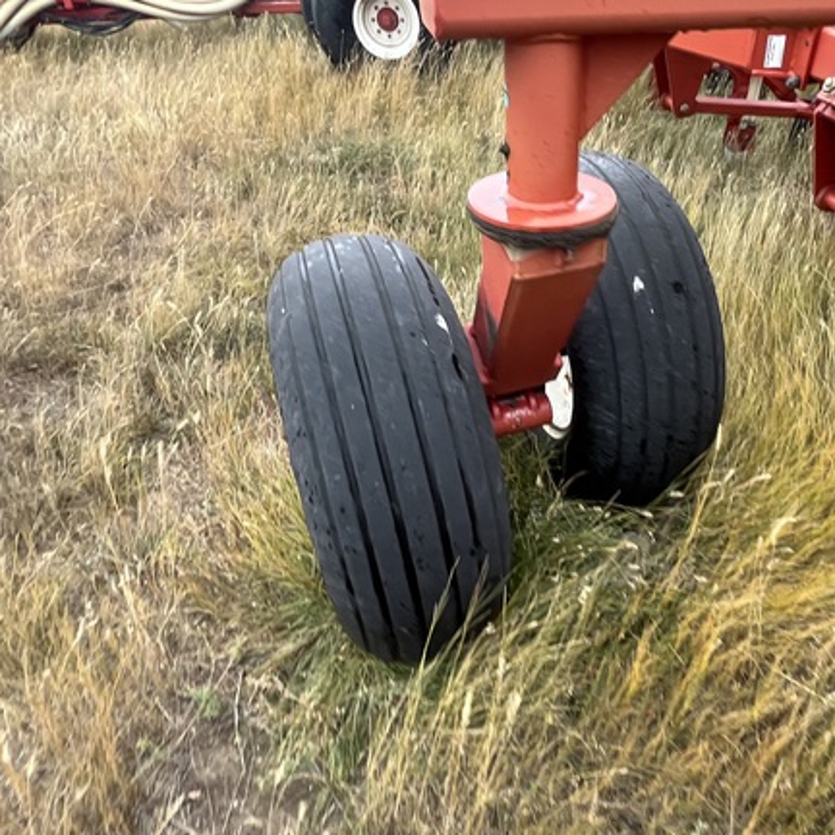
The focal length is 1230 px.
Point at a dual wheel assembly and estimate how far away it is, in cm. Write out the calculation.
Pixel: (437, 414)
Opposite edges: (306, 515), (708, 275)
Span in the image = √((708 − 306)² + (515 − 275)²) = 468 px
Physical span ≈ 76.0 cm
Depth = focal length × physical span ÷ span in the image = 1230 × 76.0 ÷ 468 = 199.7 cm
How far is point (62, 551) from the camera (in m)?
2.536
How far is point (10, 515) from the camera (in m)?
2.610
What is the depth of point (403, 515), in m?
1.928
